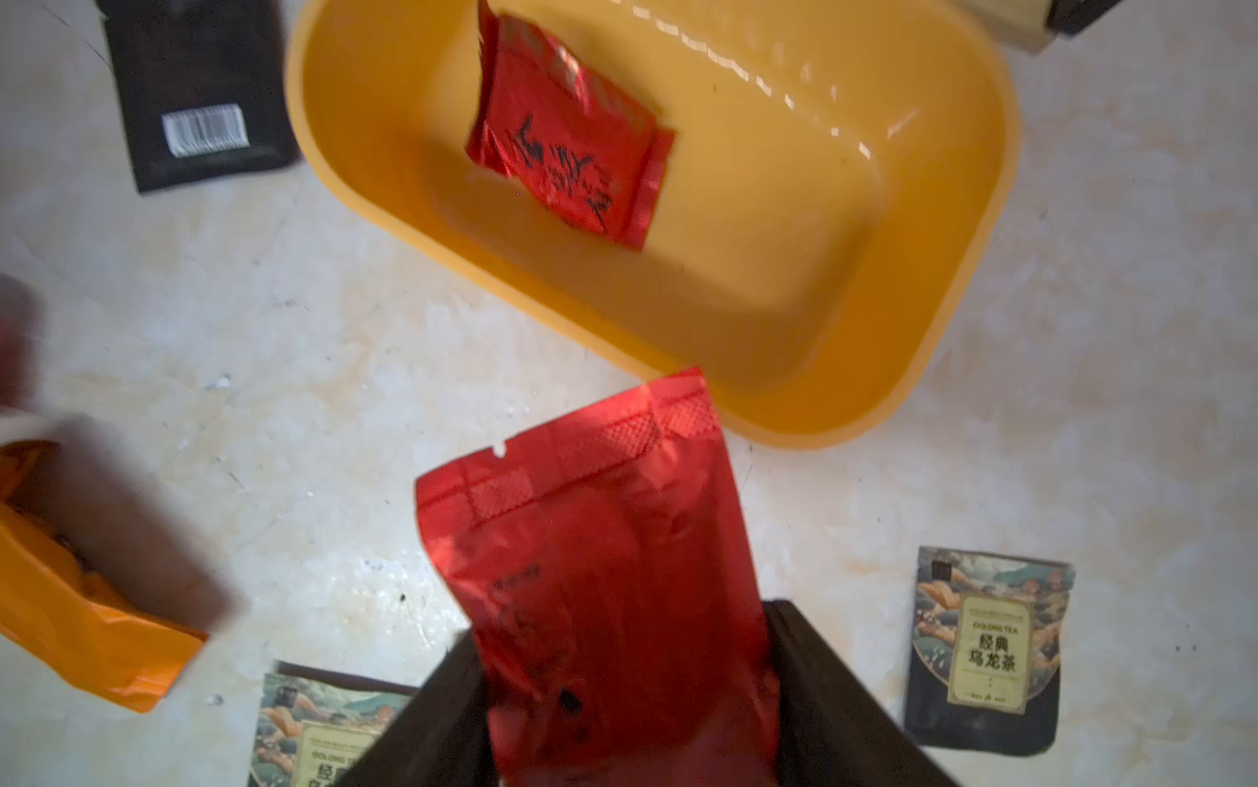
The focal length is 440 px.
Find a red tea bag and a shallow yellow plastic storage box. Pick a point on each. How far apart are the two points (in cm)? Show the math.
Red tea bag: at (561, 129), depth ≈ 17.5 cm
Shallow yellow plastic storage box: at (840, 110), depth ≈ 21.0 cm
Offset across the image ≈ 13.1 cm
Depth offset = 21.0 - 17.5 = 3.5 cm
Distance = √(offset across the image² + depth offset²) = √(13.1² + 3.5²) = 13.6 cm
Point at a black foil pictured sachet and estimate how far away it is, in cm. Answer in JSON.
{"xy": [194, 53], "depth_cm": 21.0}
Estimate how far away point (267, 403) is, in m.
0.215
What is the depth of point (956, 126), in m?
0.171
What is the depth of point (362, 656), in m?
0.214
